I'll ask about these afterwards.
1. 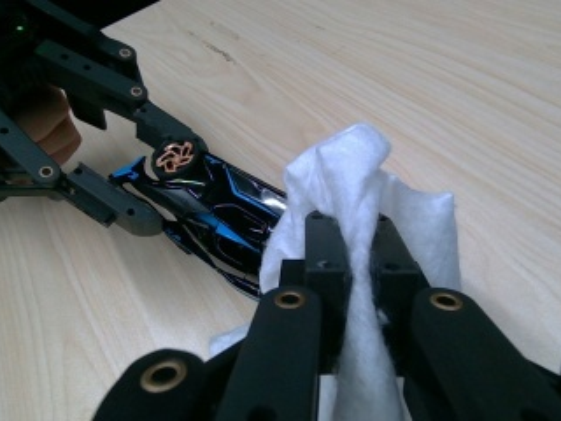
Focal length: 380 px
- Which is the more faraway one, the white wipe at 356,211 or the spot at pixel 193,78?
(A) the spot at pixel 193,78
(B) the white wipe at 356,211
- (A) the spot at pixel 193,78
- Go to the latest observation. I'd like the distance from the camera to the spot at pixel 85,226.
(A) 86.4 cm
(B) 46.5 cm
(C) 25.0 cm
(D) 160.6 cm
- (C) 25.0 cm
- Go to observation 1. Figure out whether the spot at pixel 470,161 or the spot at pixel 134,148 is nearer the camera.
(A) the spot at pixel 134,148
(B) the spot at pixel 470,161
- (B) the spot at pixel 470,161
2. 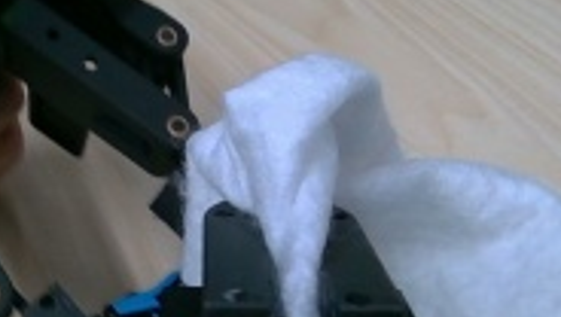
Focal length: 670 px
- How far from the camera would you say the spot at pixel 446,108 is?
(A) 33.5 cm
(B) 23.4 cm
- (B) 23.4 cm
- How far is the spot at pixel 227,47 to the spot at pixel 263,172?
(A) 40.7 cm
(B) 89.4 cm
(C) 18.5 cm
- (C) 18.5 cm
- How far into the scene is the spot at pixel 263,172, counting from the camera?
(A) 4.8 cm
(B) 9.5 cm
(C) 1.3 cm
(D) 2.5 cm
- (B) 9.5 cm
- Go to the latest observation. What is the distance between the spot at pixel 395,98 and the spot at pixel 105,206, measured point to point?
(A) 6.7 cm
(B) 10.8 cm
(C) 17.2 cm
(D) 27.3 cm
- (B) 10.8 cm
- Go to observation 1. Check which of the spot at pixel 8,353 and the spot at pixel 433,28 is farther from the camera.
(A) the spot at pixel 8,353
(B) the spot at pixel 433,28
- (B) the spot at pixel 433,28
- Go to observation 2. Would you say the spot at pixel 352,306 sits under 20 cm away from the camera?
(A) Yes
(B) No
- (A) Yes
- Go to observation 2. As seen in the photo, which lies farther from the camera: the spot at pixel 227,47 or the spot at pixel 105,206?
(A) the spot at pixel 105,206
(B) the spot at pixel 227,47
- (B) the spot at pixel 227,47
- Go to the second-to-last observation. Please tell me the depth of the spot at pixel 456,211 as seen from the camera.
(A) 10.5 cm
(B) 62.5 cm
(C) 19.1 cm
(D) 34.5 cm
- (C) 19.1 cm
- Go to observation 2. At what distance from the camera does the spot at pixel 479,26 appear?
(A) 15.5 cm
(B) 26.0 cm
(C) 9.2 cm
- (B) 26.0 cm
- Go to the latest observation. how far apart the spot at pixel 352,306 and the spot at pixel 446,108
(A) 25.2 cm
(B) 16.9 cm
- (B) 16.9 cm
